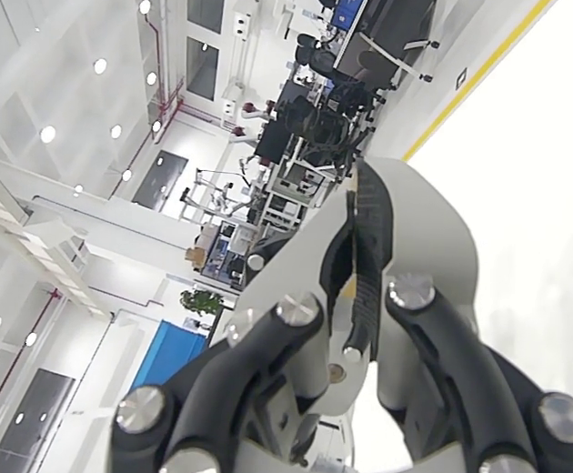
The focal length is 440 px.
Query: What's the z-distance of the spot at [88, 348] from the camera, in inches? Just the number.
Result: 252.2
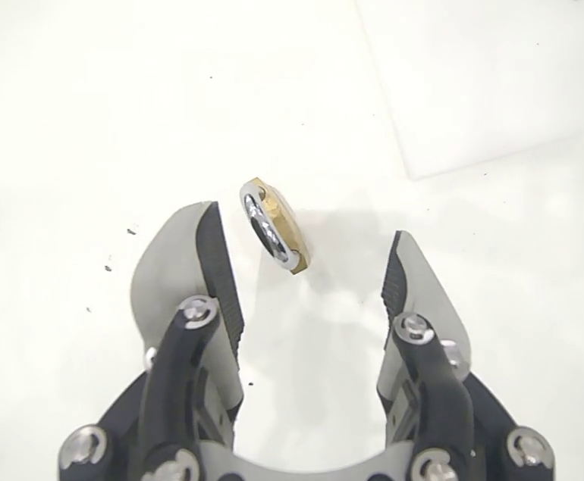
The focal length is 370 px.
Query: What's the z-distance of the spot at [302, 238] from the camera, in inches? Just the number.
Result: 7.3
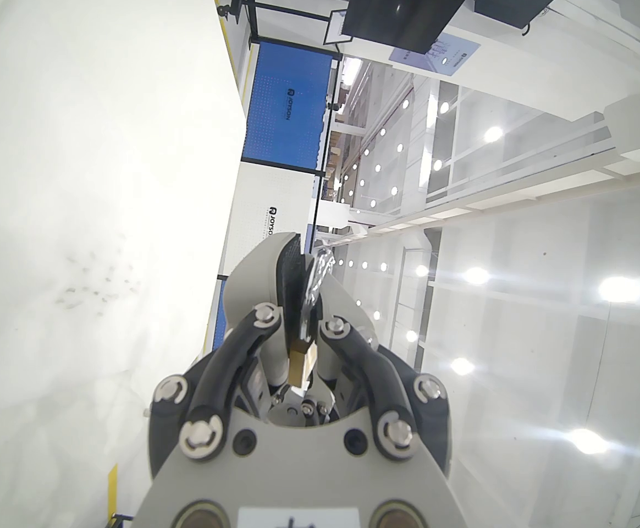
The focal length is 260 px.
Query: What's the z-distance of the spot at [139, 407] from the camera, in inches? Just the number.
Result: 13.1
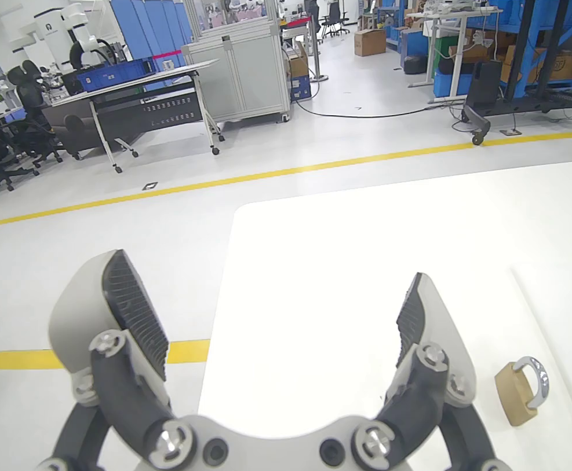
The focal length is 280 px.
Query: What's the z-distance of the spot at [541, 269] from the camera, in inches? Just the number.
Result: 12.9
